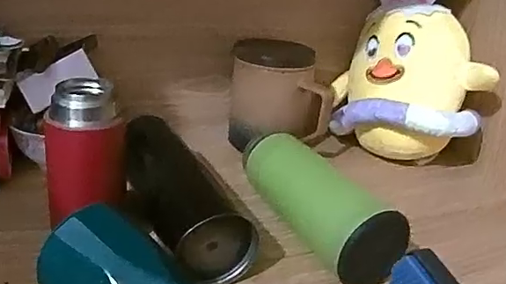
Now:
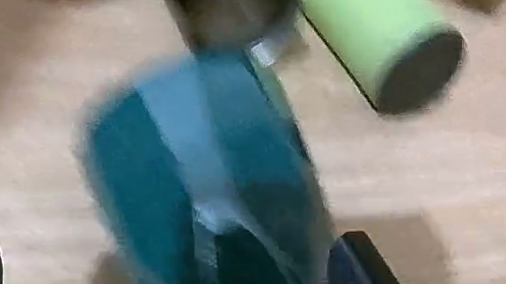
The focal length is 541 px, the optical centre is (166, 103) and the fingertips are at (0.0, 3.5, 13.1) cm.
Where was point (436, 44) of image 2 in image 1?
[374, 226]
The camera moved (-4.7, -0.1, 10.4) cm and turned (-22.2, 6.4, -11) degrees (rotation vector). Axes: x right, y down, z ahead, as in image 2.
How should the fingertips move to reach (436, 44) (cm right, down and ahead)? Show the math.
In image 1: (374, 226)
Lens distortion: significant, but it mostly cancels in the depth
Without the rotation = (374, 226) rotated by (22.2, -6.4, 11) degrees = (297, 44)
Parallax in x = 297 − 436 = -139 px
Pixels from centre = 297 − 166 = 131 px
Depth = (focal length × move right − pixels from centre × move ahead) / parallax = (541 × (-4.7) − 131 × 10.4) / (-139) = (-2542.7 − 1362.4) / (-139) = -3905.1 / (-139) = 28.1 cm
Right of the camera ≈ 15.4 cm
Down from the camera ≈ -3.4 cm
From the fingertips = (right, down, depth) − fingertips = (15.4, -3.4, 28.1) − (0.0, 3.5, 13.1) = (15.4, -6.9, 15.0) cm
Between the fingers? no
